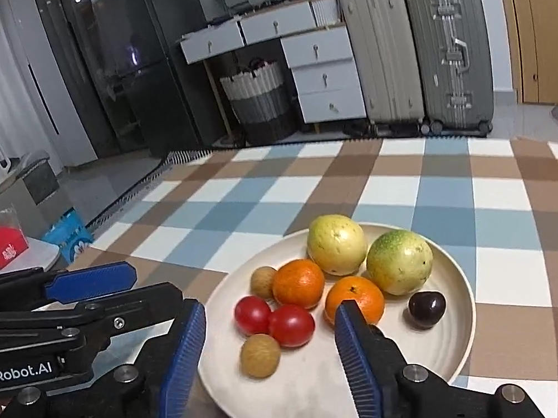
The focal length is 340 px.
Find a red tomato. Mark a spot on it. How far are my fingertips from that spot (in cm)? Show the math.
Where the fingertips would meet: pixel (272, 320), depth ≈ 12.9 cm
Red tomato: pixel (292, 326), depth ≈ 22.3 cm
Ahead = object depth - fingertip depth = 22.3 - 12.9 = 9.4 cm
Right of the fingertips ≈ 1.4 cm
Down from the fingertips ≈ 3.1 cm
Total distance = √(ahead² + right² + down²) = √(9.4² + 1.4² + 3.1²) = 10.0 cm
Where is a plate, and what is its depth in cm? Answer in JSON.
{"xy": [304, 406], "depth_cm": 19.6}
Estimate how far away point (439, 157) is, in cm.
41.4
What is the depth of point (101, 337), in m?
0.13
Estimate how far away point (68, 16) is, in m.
2.05
